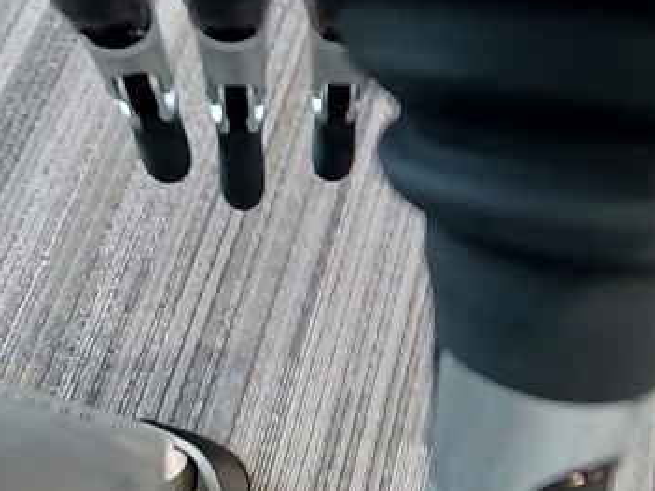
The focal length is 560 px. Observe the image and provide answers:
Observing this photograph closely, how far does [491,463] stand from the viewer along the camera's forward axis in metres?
0.08

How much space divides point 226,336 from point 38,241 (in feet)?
0.52

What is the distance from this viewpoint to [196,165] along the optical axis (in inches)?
18.59

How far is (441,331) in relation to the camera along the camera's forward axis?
0.233ft

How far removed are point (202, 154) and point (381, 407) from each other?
0.850 ft

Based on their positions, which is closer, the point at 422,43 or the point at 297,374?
the point at 422,43

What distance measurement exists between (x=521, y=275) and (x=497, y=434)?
25mm

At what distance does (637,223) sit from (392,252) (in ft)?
1.49

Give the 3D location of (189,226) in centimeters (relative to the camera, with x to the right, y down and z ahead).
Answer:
(-11.2, -1.4, 45.3)

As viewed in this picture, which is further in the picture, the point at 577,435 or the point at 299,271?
the point at 299,271

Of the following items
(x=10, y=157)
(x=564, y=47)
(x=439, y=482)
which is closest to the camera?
(x=564, y=47)

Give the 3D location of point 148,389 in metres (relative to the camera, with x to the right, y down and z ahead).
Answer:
(-0.133, 0.107, 0.404)

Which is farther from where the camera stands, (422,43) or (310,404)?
(310,404)

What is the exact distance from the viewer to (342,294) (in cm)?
47.6

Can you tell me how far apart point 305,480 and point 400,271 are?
0.20m

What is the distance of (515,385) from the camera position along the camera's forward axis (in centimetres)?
6.7

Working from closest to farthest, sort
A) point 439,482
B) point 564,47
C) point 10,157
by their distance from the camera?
point 564,47
point 439,482
point 10,157

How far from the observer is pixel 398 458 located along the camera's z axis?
44.7 centimetres

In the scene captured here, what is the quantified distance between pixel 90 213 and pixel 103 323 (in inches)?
3.44

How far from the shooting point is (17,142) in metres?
0.43

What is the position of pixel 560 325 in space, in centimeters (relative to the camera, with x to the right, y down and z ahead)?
(2.5, 0.9, 6.1)

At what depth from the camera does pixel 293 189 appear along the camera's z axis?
1.621 ft

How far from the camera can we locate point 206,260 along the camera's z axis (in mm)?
448
